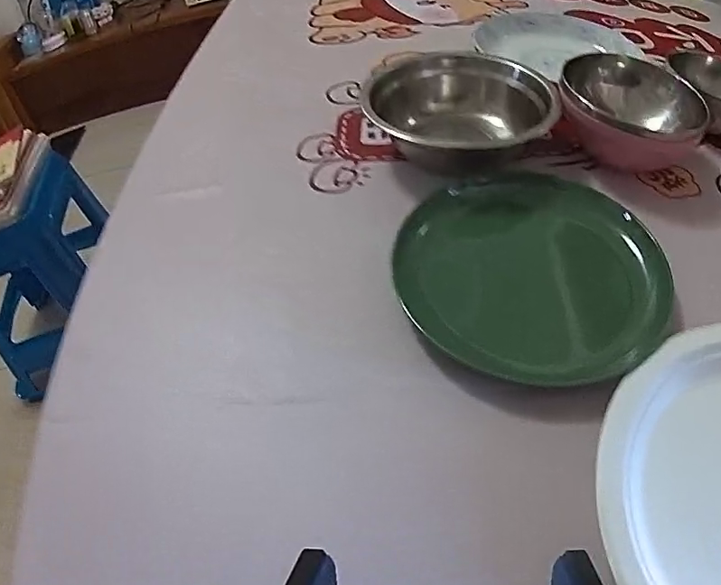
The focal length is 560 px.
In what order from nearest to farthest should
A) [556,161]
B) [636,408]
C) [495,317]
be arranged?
1. [636,408]
2. [495,317]
3. [556,161]

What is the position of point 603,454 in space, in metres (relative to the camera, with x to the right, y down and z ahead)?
(0.120, 0.077, 0.247)

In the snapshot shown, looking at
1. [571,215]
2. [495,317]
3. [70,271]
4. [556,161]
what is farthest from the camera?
[70,271]

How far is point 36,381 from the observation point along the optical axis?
4.063 ft

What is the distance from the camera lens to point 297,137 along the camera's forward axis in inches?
18.74

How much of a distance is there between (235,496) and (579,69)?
40.2cm

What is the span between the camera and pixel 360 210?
404mm

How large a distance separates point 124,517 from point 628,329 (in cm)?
31.6

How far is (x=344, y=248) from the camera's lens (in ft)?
1.251

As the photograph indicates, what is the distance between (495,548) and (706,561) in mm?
115

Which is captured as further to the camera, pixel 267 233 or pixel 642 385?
pixel 267 233

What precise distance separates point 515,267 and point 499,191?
0.222ft

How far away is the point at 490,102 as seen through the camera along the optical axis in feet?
1.479

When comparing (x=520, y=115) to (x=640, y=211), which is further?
(x=520, y=115)

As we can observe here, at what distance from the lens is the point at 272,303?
0.358 m

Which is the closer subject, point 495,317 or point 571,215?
point 495,317

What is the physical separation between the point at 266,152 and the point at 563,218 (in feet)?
0.821

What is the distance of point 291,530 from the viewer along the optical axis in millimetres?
262

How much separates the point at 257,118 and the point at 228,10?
354 mm

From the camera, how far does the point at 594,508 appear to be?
0.816 feet

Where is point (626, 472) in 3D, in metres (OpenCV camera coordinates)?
(0.131, 0.085, 0.241)

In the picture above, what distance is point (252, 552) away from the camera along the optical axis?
257 mm

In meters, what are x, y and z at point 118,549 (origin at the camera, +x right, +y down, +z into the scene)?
(-0.140, 0.133, 0.265)
